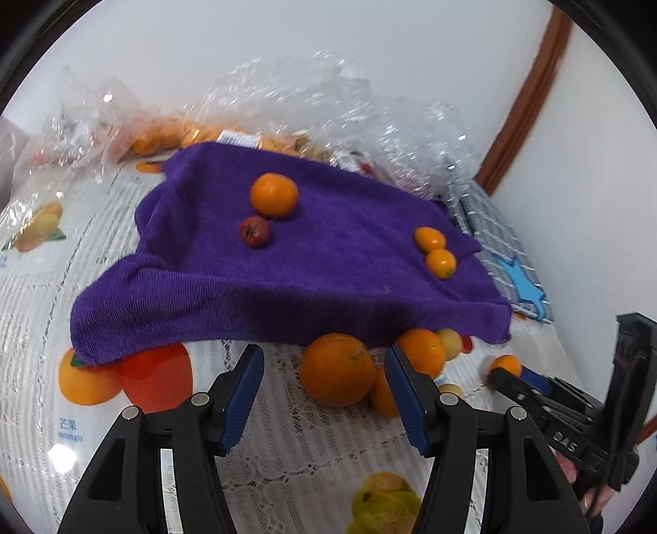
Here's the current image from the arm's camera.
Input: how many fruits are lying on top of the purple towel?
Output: there are four fruits on the towel.
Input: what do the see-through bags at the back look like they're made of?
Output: they look like thin clear plastic.
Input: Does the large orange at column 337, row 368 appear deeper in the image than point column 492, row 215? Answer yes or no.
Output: no
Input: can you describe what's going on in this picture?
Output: a robot gripper is reaching over a table covered with a white, fruit-patterned cloth. a purple towel lies across the middle with a few small fruits on it, and more round orange fruits sit in front of it. behind the towel there are clear plastic bags with more orange fruit inside.
